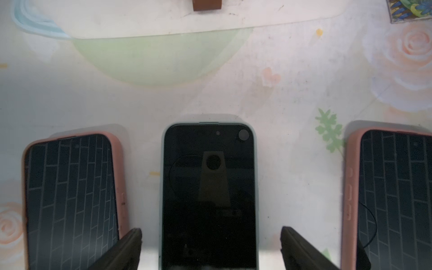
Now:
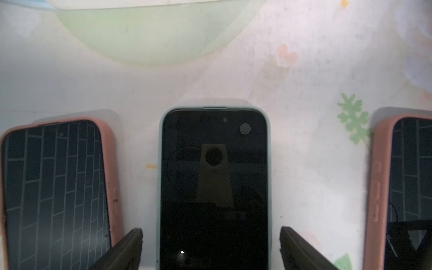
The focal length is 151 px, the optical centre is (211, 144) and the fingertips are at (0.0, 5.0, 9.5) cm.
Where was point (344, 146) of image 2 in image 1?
[322, 154]
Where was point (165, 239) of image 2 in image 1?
[166, 236]
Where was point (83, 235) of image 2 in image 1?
[97, 233]
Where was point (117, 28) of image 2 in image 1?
[125, 54]
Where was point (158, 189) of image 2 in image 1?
[160, 193]
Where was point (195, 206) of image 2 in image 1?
[196, 206]
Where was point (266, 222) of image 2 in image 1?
[254, 220]
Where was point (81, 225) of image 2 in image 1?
[96, 223]
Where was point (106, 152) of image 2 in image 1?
[115, 161]
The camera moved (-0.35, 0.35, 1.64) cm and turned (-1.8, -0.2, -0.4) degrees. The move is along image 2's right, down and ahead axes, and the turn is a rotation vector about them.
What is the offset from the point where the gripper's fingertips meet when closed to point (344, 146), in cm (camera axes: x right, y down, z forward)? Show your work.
Same point in image 1: (322, 154)
Lens distortion: small
Corrected for the turn = (322, 154) rotated by (1.8, 0.2, 0.4) degrees = (323, 150)
Parallax in x = 323 - 344 = -21 px
Pixels from centre = 323 - 211 = 112 px
Depth = (focal length · move right - pixels from centre · move ahead) / parallax = (151 · (-0.35) - 112 · 1.64) / (-21) = (-52.85 - 183.68) / (-21) = -236.53 / (-21) = 11.3 cm
Right of the camera = (x - centre x) · depth / focal length = (344 - 211) · 11.3 / 151 = 10.0 cm
Down from the camera = (y - centre y) · depth / focal length = (146 - 144) · 11.3 / 151 = 0.1 cm
From the fingertips = (right, down, depth) - fingertips = (10.0, 0.1, 11.3) - (0.0, 5.0, 9.5) = (10.0, -4.9, 1.8) cm
Would the fingertips close on that exact spot? no
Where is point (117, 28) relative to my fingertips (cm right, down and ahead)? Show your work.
Same point in image 1: (125, 54)
Lens distortion: small
Corrected for the turn = (125, 54) rotated by (1.8, 0.2, 0.4) degrees = (125, 47)
Parallax in y = 47 - 28 = 19 px
Pixels from centre = 47 - 144 = -97 px
Depth = (focal length · move down - pixels from centre · move ahead) / parallax = (151 · 0.35 - (-97) · 1.64) / 19 = (52.85 - (-159.08)) / 19 = 211.93 / 19 = 11.2 cm
Right of the camera ≈ -6.9 cm
Down from the camera ≈ -8.1 cm
From the fingertips = (right, down, depth) - fingertips = (-6.9, -8.1, 11.2) - (0.0, 5.0, 9.5) = (-6.9, -13.1, 1.7) cm
Would the fingertips close on that exact spot? no
